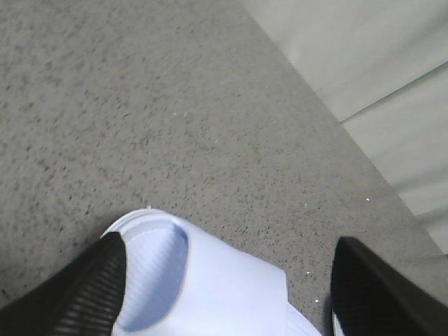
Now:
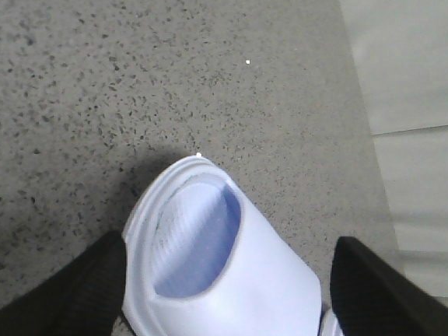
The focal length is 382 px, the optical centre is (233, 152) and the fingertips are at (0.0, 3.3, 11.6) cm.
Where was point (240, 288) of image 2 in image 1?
[199, 304]
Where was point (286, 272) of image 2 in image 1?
[248, 277]
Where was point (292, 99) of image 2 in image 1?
[234, 126]
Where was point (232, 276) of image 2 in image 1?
[187, 298]
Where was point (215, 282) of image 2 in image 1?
[171, 307]
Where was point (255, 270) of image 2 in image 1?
[212, 285]
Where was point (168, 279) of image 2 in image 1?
[136, 317]
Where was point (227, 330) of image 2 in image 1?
out of view
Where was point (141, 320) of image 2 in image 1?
out of view
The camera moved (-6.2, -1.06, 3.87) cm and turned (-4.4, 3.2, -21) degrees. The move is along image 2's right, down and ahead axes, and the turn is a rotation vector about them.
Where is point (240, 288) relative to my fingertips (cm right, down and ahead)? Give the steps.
Same point in image 1: (199, 304)
Lens distortion: small
With the camera's turn undone = (199, 304) rotated by (4.4, -3.2, 21) degrees = (133, 247)
Disparity in x = 133 - 240 = -107 px
Pixels from centre = 133 - 233 = -100 px
Depth = (focal length * move right - pixels from centre * move ahead) / disparity = (382 * (-6.2) - (-100) * 3.87) / (-107) = (-2368.4 - (-387)) / (-107) = -1981.4 / (-107) = 18.5 cm
Right of the camera = (x - centre x) * depth / focal length = (240 - 233) * 18.5 / 382 = 0.3 cm
Down from the camera = (y - centre y) * depth / focal length = (288 - 152) * 18.5 / 382 = 6.6 cm
From the fingertips = (right, down, depth) - fingertips = (0.3, 6.6, 18.5) - (0.0, 3.3, 11.6) = (0.3, 3.3, 6.9) cm
Is that point where the fingertips would close? no
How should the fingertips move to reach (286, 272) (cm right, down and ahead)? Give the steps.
Same point in image 1: (248, 277)
Lens distortion: small
With the camera's turn undone = (248, 277) rotated by (4.4, -3.2, 21) degrees = (187, 239)
Disparity in x = 187 - 286 = -99 px
Pixels from centre = 187 - 233 = -46 px
Depth = (focal length * move right - pixels from centre * move ahead) / disparity = (382 * (-6.2) - (-46) * 3.87) / (-99) = (-2368.4 - (-178.02)) / (-99) = -2190.38 / (-99) = 22.1 cm
Right of the camera = (x - centre x) * depth / focal length = (286 - 233) * 22.1 / 382 = 3.1 cm
Down from the camera = (y - centre y) * depth / focal length = (272 - 152) * 22.1 / 382 = 6.9 cm
From the fingertips = (right, down, depth) - fingertips = (3.1, 6.9, 22.1) - (0.0, 3.3, 11.6) = (3.1, 3.6, 10.5) cm
Is that point where the fingertips would close? no
